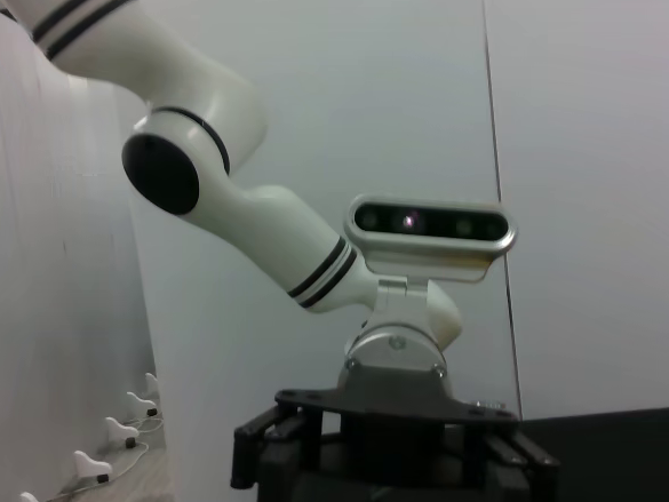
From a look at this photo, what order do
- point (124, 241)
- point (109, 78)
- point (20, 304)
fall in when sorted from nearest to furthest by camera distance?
point (109, 78), point (20, 304), point (124, 241)

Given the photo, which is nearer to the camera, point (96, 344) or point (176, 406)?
point (176, 406)

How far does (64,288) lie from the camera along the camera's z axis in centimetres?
236.3

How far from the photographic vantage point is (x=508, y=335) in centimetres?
76.9

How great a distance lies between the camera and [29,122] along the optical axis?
7.332 feet

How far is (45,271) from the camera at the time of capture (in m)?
2.261

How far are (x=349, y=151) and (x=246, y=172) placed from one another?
0.121 m

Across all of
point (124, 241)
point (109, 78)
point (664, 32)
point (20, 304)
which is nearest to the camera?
point (109, 78)

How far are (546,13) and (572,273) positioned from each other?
28.2 centimetres

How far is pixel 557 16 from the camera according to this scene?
2.454ft

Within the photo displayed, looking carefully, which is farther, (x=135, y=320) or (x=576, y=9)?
(x=135, y=320)

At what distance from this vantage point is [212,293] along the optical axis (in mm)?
803

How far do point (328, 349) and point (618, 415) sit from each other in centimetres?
31.3

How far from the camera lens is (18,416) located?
206.4 cm

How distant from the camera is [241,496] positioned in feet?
2.671

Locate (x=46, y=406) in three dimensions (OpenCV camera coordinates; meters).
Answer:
(-0.910, 0.492, 2.207)

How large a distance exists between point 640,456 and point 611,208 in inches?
10.11

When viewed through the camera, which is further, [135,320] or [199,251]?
[135,320]

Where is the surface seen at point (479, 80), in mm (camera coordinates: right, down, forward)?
(159, -187, 764)

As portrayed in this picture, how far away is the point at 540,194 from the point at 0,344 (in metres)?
1.745

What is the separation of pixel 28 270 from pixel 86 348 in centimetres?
43.1

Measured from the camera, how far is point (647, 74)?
2.429ft

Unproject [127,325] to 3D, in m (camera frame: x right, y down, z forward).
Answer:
(-0.832, 0.299, 2.796)
